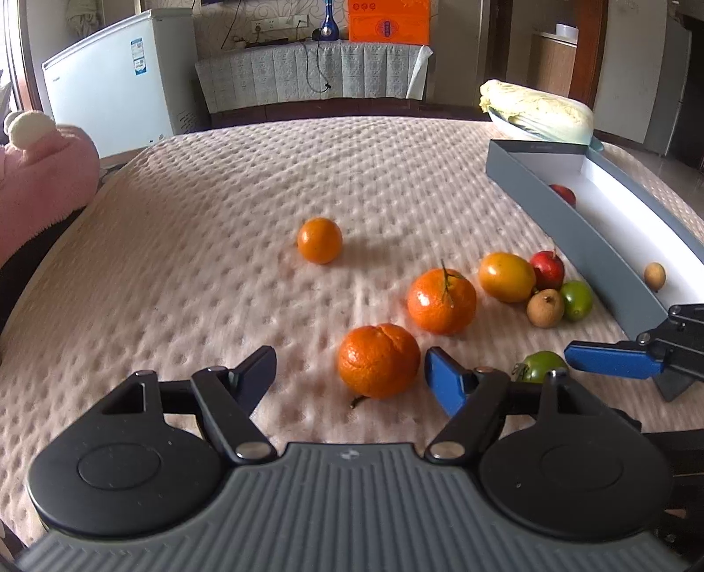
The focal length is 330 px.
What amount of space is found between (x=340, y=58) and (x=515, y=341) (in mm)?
1677

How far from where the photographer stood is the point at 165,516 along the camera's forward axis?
0.038 meters

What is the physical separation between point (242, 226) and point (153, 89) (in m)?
1.583

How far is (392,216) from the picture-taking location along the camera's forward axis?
0.279 meters

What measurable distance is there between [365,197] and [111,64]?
5.777 ft

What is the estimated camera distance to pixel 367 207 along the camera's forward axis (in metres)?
0.289

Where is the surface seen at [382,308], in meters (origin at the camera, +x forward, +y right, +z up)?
(0.205, 0.020, -0.020)

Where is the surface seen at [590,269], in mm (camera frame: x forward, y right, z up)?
(208, 188, 5)

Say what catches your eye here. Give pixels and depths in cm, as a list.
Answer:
- bed [219,185]: 32.8 cm
- white freezer [114,79]: 112.5 cm
- grey-walled box [585,238]: 20.7 cm
- wrinkled mandarin [379,360]: 14.5 cm

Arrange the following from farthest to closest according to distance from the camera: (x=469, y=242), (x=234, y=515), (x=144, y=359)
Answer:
1. (x=469, y=242)
2. (x=144, y=359)
3. (x=234, y=515)

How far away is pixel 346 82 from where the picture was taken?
1.499 meters

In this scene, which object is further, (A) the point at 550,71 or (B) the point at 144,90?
(A) the point at 550,71

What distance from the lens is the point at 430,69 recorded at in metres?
1.717

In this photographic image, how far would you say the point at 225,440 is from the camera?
0.205 ft

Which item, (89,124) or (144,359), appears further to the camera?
(89,124)

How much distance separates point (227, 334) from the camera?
19.0 cm

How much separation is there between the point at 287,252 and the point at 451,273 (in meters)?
0.125

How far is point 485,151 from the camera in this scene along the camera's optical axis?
1.283 feet
